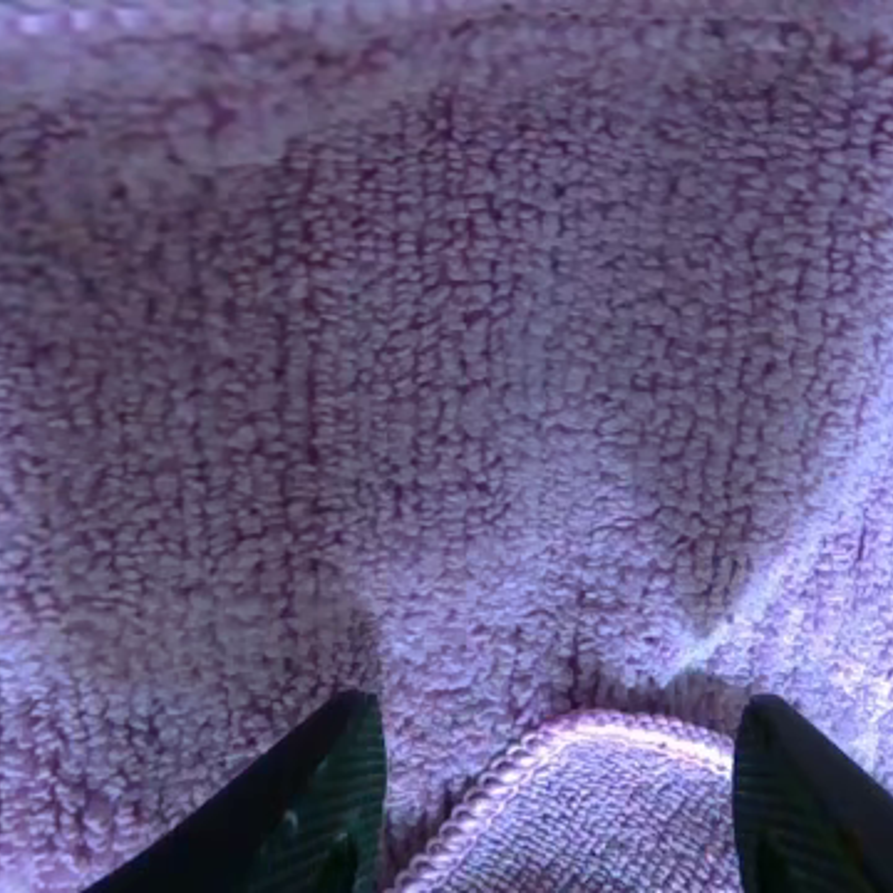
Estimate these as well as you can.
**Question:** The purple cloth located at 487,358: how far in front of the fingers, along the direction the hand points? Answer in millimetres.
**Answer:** 18

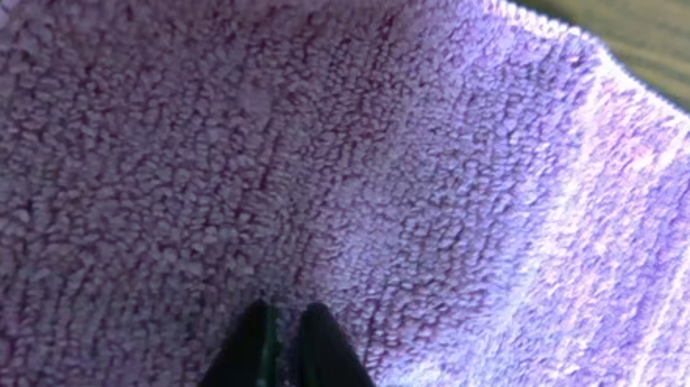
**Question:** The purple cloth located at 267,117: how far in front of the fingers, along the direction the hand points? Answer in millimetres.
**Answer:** 11

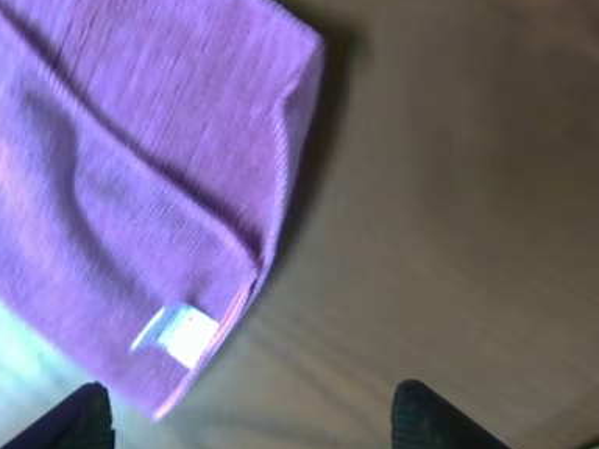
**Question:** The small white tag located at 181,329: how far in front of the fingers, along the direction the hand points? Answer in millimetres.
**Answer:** 110

